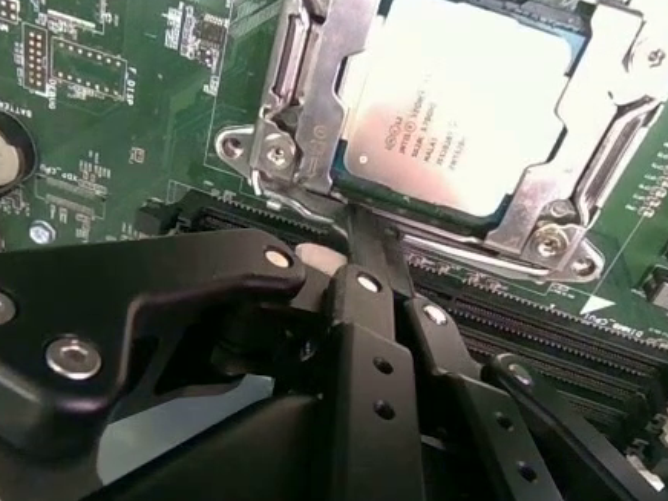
Prompt: What's the z-distance of the spot at (198, 319) from the camera?
Response: Around 99 mm

Prompt: what is distance of the chip at (478, 92) to the camera
Response: Around 134 mm

Prompt: Need the farther of the spot at (275, 129) and the spot at (106, 222) from the camera.
Response: The spot at (106, 222)

Prompt: The spot at (138, 28) is how far from the spot at (198, 319)?
Response: Around 85 mm

